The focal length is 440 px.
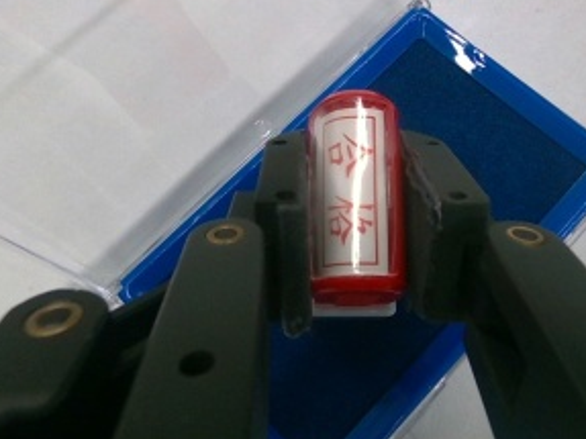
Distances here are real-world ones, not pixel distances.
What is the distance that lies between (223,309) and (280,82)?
0.376ft

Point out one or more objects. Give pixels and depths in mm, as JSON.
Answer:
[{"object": "small red stamp", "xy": [356, 201], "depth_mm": 99}]

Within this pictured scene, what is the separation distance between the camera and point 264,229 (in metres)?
0.086

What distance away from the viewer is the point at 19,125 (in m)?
0.168

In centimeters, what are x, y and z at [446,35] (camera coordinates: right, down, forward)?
(4.9, -5.9, 13.9)

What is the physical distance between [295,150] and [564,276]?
0.206 ft

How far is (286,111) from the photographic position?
157 millimetres

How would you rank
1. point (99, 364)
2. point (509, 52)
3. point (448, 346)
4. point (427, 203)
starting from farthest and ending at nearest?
point (509, 52) > point (448, 346) > point (427, 203) > point (99, 364)

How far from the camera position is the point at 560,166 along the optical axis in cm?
12.5

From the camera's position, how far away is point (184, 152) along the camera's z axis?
157mm

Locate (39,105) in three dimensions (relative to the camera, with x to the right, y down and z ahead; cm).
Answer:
(-9.4, -4.3, 16.9)

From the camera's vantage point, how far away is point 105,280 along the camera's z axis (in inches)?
5.85

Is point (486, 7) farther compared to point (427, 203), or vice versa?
point (486, 7)

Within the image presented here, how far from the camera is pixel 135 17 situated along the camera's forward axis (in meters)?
0.174

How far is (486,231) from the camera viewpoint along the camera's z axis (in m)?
0.079

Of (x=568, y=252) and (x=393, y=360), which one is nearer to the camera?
(x=568, y=252)

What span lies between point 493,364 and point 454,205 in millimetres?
28

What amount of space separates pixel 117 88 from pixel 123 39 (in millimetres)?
21
